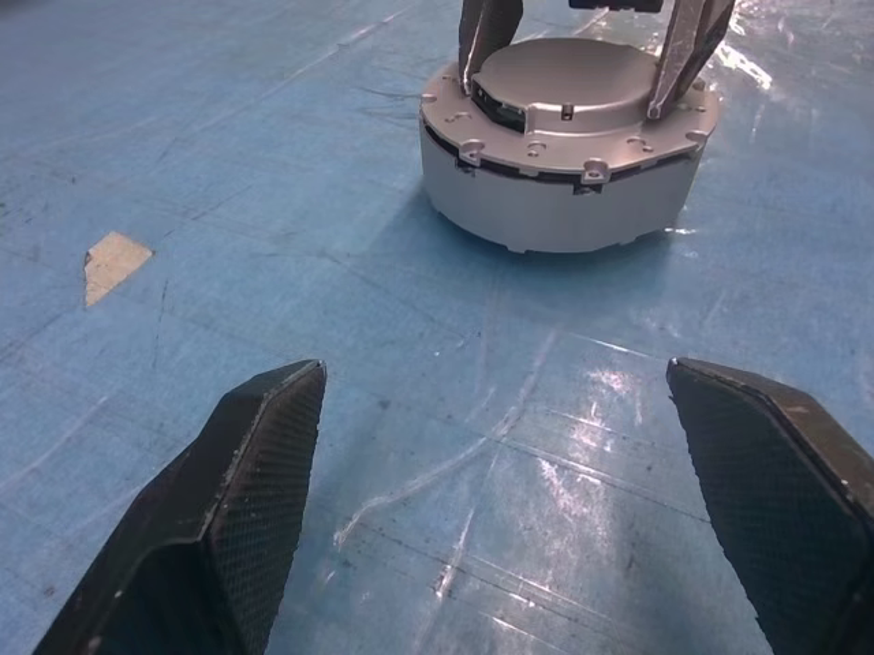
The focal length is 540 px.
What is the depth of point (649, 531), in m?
0.121
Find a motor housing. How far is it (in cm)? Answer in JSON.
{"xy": [546, 206], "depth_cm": 15.3}
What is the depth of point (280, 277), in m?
0.180
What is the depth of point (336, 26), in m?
0.330
